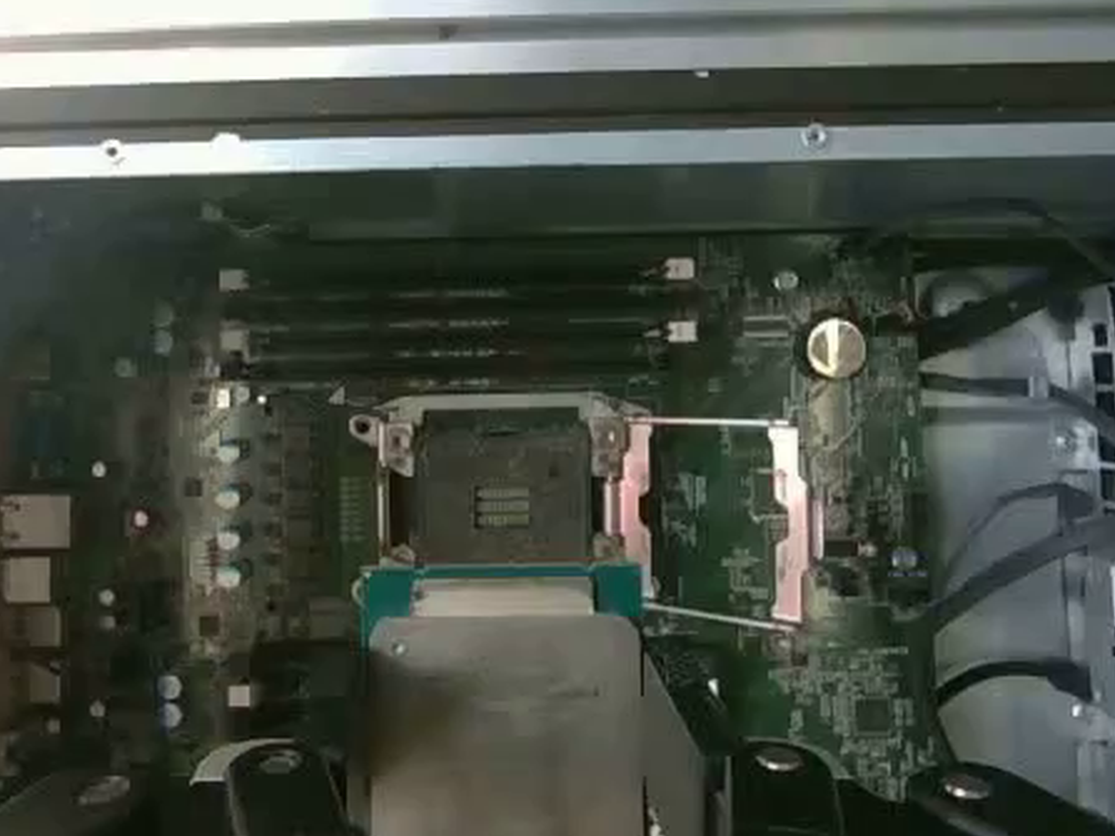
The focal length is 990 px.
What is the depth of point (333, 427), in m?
0.338
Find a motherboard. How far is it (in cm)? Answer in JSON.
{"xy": [290, 415], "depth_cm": 33.9}
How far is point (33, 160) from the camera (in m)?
0.196
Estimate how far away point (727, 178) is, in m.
0.257
